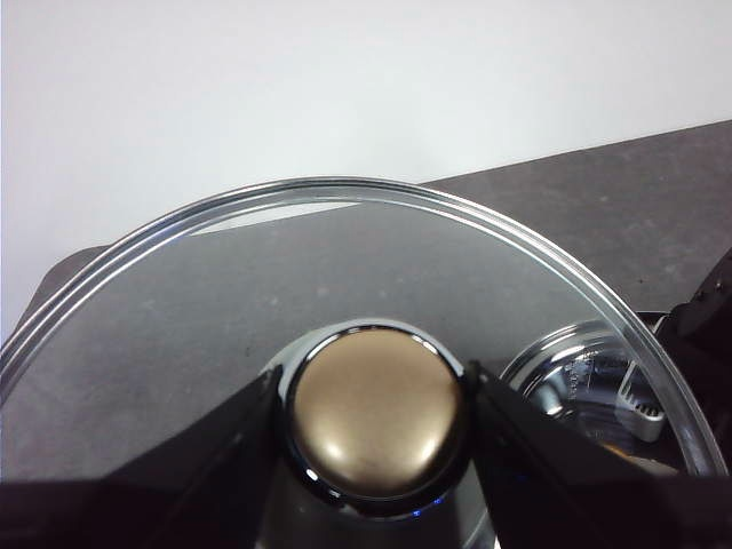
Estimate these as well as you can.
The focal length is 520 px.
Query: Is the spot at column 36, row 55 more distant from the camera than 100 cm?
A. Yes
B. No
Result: B
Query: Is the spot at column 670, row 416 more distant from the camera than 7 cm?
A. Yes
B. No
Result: A
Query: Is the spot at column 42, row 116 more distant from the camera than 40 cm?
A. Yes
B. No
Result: A
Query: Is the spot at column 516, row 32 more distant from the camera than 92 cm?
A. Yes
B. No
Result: B
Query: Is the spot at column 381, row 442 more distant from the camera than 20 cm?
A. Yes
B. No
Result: B
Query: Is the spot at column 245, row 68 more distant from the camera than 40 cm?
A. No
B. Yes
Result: B
